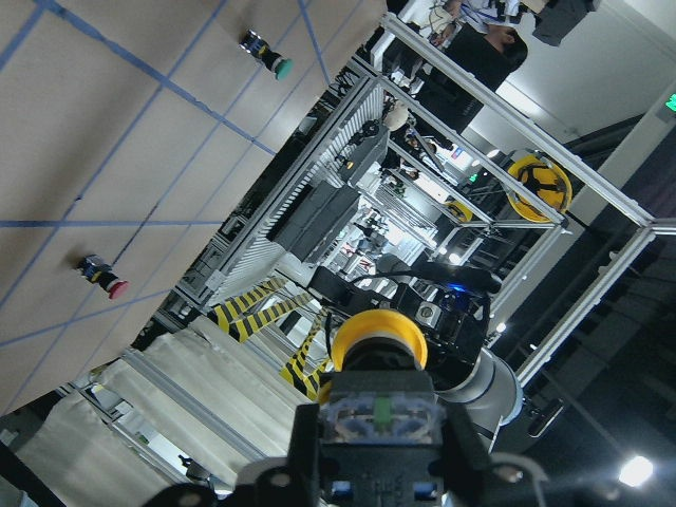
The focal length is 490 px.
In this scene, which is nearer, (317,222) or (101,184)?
(101,184)

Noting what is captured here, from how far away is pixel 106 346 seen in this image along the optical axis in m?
1.25

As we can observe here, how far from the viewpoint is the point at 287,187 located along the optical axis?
194.1 cm

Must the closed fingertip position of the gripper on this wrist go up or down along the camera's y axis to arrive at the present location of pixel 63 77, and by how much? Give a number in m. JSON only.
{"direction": "up", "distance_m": 0.237}

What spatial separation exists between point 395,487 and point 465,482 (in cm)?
2.0

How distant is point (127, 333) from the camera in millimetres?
1316

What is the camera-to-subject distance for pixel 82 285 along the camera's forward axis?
87.0 cm

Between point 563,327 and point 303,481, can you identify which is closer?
point 303,481

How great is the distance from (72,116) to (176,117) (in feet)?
0.71

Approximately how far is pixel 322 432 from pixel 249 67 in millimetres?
813

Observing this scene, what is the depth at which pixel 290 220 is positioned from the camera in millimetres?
2128

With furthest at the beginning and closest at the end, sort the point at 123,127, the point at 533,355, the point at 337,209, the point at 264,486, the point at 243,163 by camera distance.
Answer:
the point at 337,209 → the point at 533,355 → the point at 243,163 → the point at 123,127 → the point at 264,486

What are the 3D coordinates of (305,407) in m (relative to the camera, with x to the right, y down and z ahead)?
(-0.011, 0.048, 0.153)

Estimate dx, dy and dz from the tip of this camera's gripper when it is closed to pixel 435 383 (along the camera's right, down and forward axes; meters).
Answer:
(0.079, 0.066, 0.312)

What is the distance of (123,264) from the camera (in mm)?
966

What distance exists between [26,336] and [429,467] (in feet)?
2.88

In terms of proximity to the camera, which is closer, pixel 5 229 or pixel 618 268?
pixel 5 229

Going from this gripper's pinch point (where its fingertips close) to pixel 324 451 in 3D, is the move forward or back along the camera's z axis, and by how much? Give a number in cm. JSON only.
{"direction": "back", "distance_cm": 3.0}

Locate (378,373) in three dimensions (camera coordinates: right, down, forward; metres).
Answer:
(0.012, 0.038, 0.157)

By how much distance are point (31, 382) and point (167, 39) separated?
0.76m

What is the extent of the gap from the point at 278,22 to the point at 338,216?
1.33 meters

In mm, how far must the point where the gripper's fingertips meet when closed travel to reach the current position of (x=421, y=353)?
44

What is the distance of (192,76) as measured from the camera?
0.70m

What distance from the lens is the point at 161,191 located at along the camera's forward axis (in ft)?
2.90

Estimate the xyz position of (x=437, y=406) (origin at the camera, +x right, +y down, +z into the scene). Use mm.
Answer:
(28, 44, 142)

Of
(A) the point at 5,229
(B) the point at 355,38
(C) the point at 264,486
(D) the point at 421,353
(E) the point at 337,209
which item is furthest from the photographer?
(E) the point at 337,209

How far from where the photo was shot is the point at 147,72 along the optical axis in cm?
60.6
